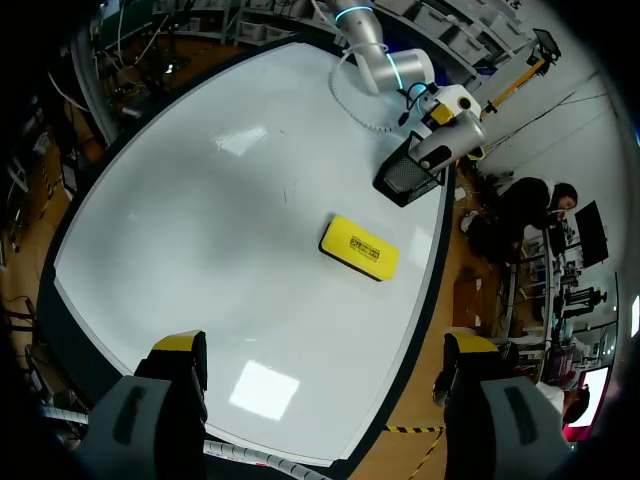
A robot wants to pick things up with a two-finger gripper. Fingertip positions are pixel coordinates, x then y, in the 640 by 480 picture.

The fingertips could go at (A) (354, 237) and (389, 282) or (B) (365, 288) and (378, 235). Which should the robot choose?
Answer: B

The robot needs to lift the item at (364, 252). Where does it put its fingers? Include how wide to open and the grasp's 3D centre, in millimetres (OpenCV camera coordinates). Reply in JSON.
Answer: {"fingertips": [[331, 272], [367, 228]], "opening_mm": 89, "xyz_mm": [35, 6, 290]}

